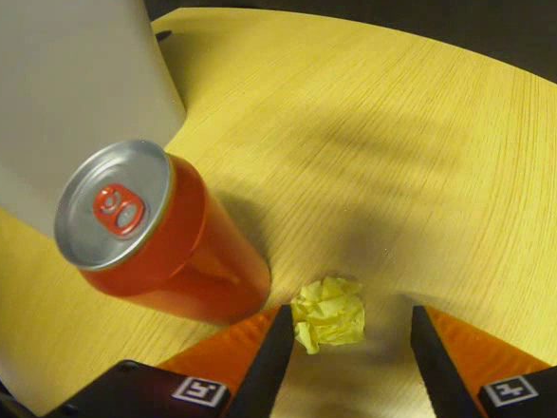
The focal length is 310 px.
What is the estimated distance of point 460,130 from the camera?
20.2cm

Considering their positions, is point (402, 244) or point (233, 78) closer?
point (402, 244)

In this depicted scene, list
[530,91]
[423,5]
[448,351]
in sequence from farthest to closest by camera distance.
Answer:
[423,5], [530,91], [448,351]

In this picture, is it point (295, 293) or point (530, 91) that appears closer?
point (295, 293)

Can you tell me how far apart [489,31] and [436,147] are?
0.644ft

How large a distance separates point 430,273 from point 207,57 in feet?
1.158

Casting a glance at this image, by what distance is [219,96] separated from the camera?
0.278 m

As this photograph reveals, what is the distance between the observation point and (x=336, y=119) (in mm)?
233

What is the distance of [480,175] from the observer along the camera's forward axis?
0.593ft

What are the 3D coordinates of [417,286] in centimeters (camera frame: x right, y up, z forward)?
(7.8, -5.3, 15.8)

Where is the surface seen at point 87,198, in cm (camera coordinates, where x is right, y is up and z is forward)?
(-7.6, 0.3, 10.2)

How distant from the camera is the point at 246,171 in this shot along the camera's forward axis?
0.226 meters

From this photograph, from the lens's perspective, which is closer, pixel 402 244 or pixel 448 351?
pixel 448 351

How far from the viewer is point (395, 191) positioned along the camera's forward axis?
0.627 feet

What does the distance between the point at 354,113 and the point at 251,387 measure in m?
0.226

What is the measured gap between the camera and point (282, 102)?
0.837 ft

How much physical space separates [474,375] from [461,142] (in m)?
0.193

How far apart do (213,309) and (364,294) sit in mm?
86

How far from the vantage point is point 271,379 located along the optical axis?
0.101 m

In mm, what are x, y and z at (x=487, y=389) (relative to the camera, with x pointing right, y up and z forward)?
(55, -62, 57)

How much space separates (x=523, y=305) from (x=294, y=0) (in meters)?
0.476

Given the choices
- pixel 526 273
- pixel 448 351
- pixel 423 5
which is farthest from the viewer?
pixel 423 5

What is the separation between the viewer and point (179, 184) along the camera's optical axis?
101 millimetres
